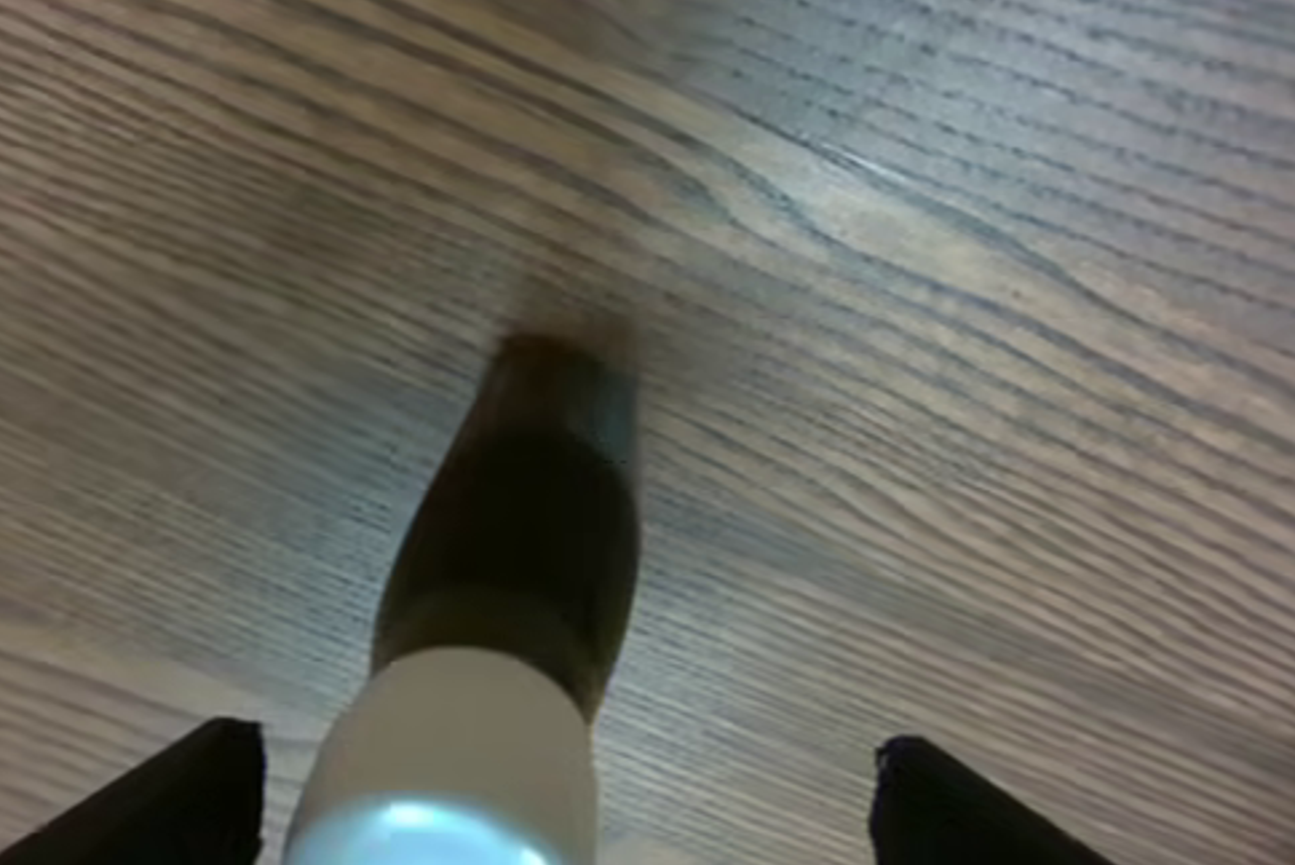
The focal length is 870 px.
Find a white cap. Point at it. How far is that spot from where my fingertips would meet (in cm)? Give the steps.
Where the fingertips would meet: pixel (555, 768), depth: about 9.5 cm
White cap: pixel (445, 815), depth: about 7.4 cm
Ahead = object depth - fingertip depth = 7.4 - 9.5 = -2.1 cm
Right of the fingertips: about -0.9 cm
Down from the fingertips: about -0.3 cm
Straight-line distance = sqrt(ahead^2 + right^2 + down^2) = sqrt((-2.1)^2 + (-0.9)^2 + (-0.3)^2) = 2.3 cm
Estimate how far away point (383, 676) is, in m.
0.09
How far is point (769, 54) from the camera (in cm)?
15.1
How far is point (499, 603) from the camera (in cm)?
10.1
